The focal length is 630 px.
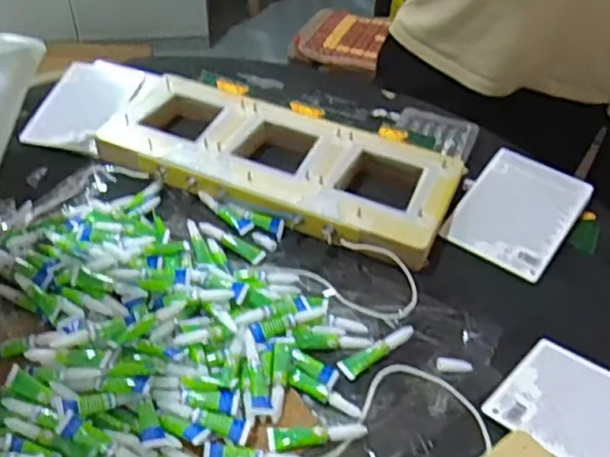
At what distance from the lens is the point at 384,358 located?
60.4 centimetres

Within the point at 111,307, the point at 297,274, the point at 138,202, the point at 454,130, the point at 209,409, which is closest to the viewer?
the point at 209,409

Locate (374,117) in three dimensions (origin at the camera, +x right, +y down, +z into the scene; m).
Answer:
(0.096, -0.154, 0.884)

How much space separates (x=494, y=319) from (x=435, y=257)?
10.3cm

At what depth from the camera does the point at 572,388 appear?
584mm

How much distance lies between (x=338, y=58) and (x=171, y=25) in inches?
59.53

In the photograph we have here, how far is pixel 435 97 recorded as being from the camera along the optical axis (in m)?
0.998

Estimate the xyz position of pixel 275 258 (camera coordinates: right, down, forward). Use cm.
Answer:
(-3.2, 3.2, 68.7)

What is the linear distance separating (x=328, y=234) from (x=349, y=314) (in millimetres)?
98

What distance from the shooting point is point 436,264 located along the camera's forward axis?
716 millimetres

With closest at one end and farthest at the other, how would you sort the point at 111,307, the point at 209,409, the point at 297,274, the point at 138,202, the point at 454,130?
1. the point at 209,409
2. the point at 111,307
3. the point at 297,274
4. the point at 138,202
5. the point at 454,130

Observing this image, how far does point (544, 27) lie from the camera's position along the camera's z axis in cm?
88.1

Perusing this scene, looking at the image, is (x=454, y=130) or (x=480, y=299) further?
(x=454, y=130)

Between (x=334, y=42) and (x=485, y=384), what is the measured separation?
91.8cm

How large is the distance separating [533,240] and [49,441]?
0.531m

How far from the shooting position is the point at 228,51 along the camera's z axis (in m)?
2.498

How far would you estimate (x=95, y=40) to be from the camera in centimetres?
242.8

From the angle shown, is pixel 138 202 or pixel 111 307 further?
pixel 138 202

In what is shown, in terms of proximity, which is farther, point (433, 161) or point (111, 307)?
point (433, 161)

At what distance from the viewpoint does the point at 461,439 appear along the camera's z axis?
0.556 meters

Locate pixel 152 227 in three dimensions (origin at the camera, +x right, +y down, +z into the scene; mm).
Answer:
(-167, -1, 687)

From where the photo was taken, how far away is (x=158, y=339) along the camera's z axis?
1.877 feet

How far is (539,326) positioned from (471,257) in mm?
103
